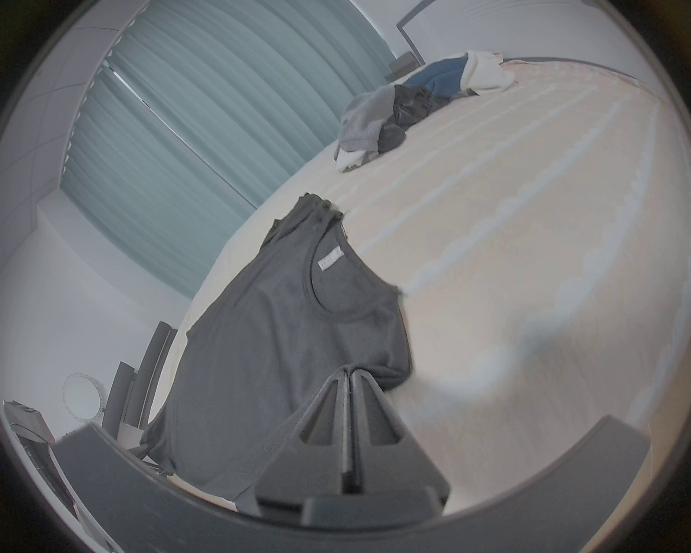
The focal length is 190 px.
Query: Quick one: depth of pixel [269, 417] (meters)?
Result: 0.131 m
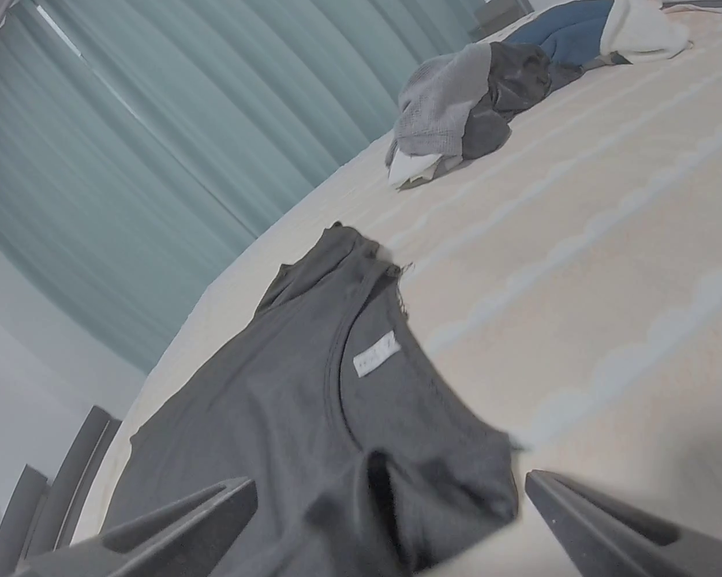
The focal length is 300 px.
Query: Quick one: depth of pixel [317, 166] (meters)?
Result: 1.481 m
